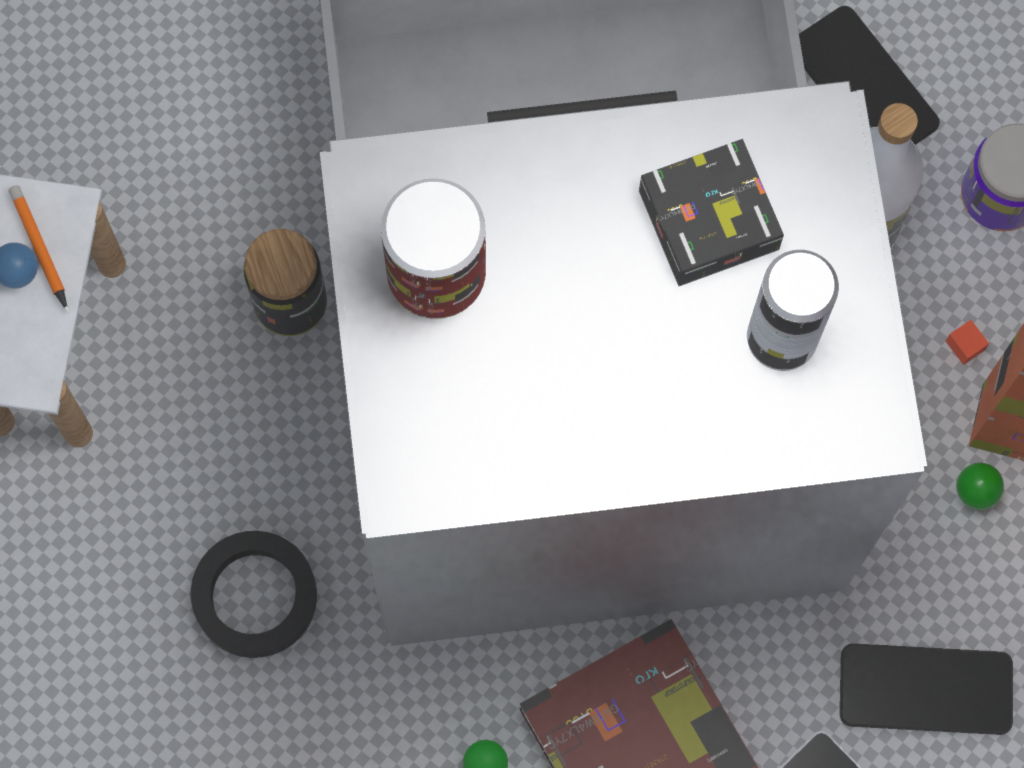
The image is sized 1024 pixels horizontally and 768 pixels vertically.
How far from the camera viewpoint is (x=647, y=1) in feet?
7.775

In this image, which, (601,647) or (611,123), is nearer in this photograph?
(611,123)

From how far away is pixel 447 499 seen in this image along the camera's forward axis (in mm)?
1946

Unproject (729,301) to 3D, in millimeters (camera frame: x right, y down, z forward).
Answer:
(162, -61, 1987)

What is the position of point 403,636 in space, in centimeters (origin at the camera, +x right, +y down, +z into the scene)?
(-9.6, 22.2, 234.9)

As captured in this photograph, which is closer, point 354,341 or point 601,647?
point 354,341

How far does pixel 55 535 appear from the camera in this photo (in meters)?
2.413

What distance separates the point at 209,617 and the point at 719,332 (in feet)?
2.049

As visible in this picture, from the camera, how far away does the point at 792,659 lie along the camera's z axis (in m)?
2.386

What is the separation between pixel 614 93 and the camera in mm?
2355

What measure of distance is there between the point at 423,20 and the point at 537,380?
50.3 centimetres

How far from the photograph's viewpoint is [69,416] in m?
2.336

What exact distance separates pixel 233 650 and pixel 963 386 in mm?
708

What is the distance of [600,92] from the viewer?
2355 millimetres

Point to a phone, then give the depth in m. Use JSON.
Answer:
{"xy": [864, 66], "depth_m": 2.527}

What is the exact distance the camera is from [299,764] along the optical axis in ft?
7.741

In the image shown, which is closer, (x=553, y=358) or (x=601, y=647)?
(x=553, y=358)

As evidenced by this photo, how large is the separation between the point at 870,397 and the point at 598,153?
27.6 cm
